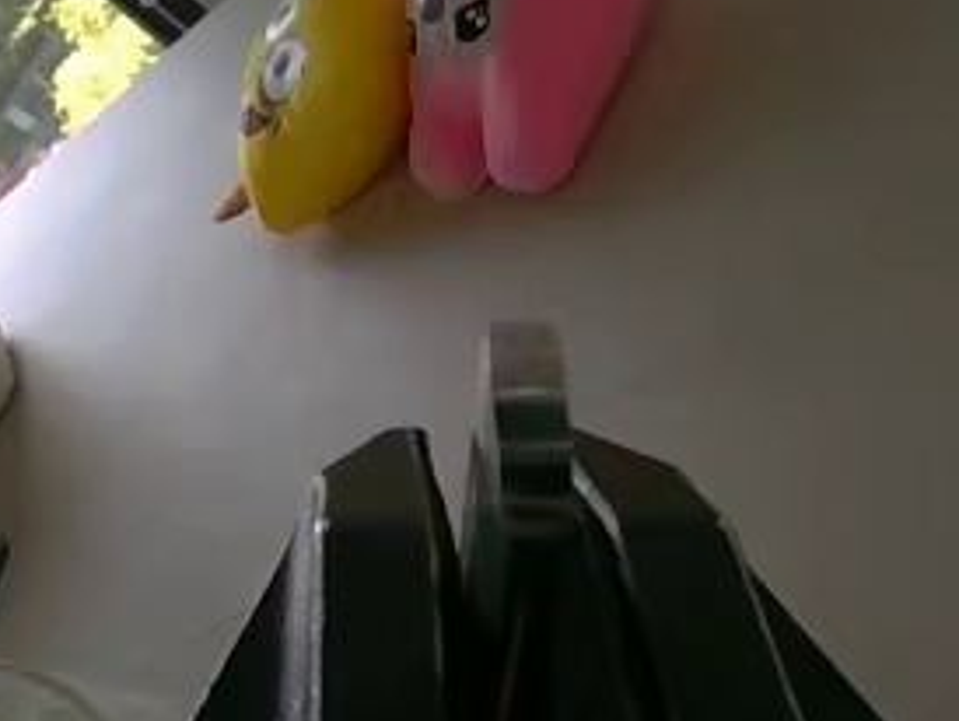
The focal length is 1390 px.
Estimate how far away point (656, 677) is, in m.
0.068
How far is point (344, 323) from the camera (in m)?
0.451
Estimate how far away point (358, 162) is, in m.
0.467
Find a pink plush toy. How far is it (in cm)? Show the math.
Location: (526, 5)
Endpoints: (414, 40), (631, 40)
Span in the image = 631 - 414 = 217 px
True span ≈ 6.6 cm
Distance from the camera = focal length × true span / span in the image = 1390 × 6.6 / 217 = 42.3 cm
